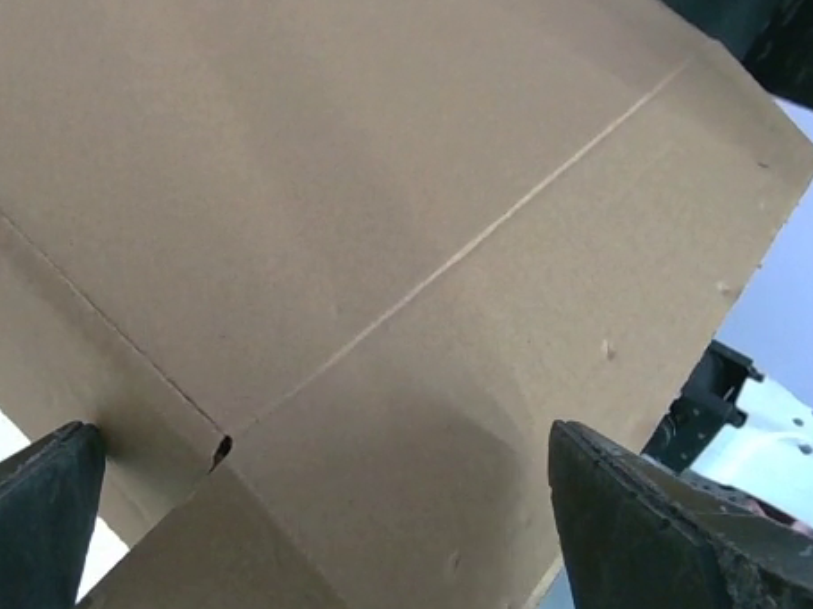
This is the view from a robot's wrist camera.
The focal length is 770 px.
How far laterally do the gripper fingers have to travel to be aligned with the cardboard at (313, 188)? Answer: left: 2 millimeters
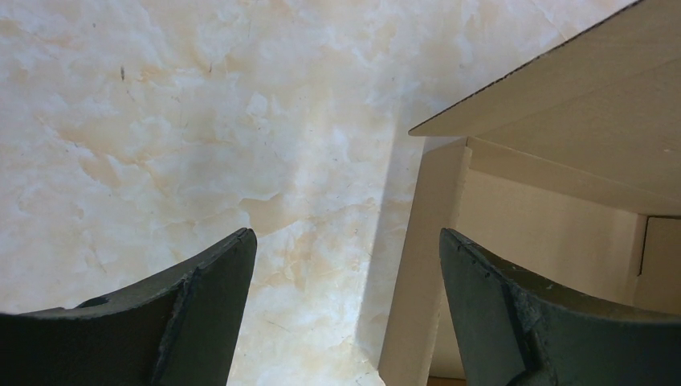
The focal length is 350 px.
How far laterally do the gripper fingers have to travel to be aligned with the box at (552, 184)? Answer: right: 175 millimeters
